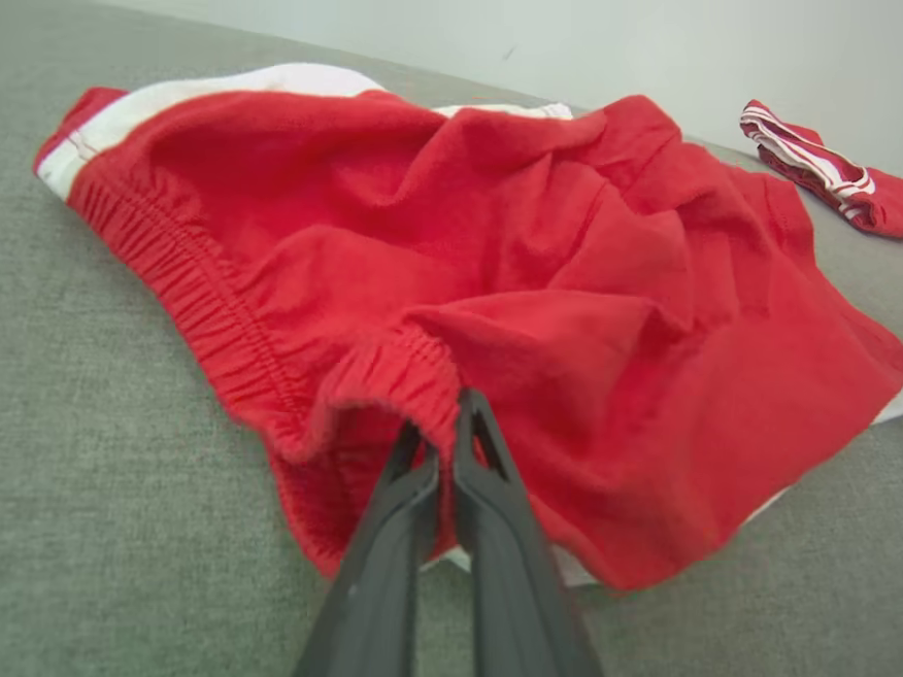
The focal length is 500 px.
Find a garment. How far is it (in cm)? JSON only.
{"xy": [395, 254], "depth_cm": 14.6}
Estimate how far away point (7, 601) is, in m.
0.089
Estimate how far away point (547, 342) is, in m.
0.115
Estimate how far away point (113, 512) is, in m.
0.103
